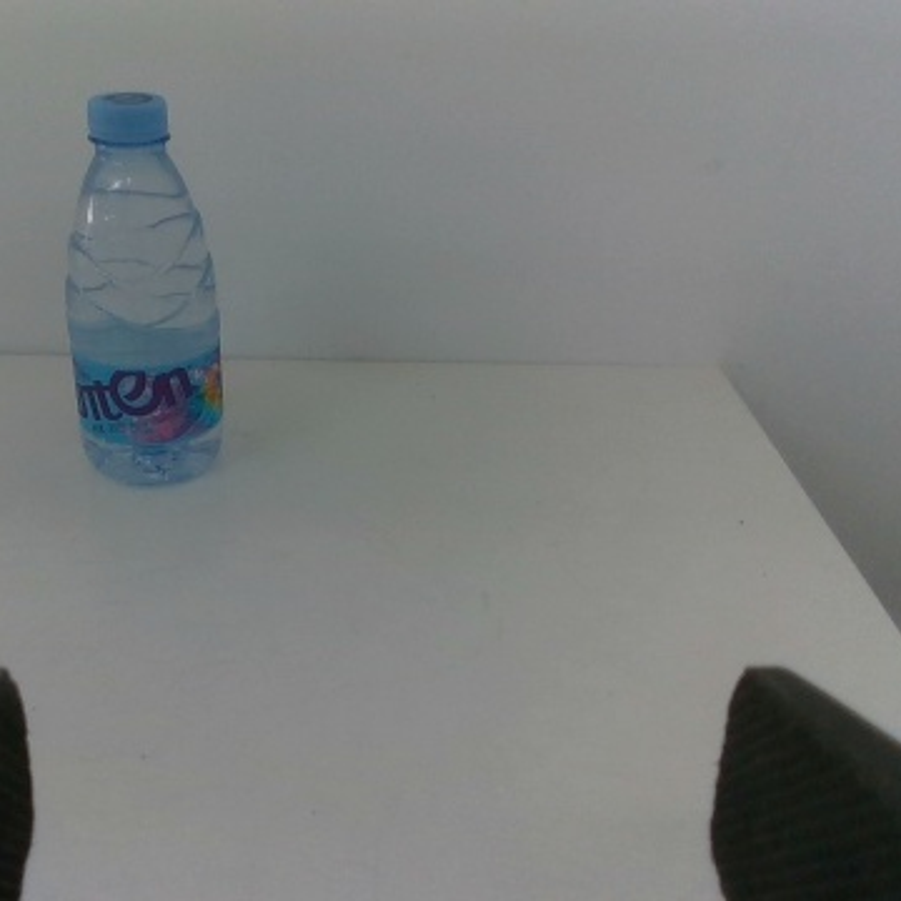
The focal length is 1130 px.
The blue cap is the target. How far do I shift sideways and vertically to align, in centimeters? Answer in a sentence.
Go 8.5 centimeters left and 4.4 centimeters up.

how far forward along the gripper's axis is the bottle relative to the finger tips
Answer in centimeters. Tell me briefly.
Still 37.1 centimeters.

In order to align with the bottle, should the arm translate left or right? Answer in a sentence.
I'd say left.

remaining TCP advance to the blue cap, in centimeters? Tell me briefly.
Approximately 37.7 centimeters.

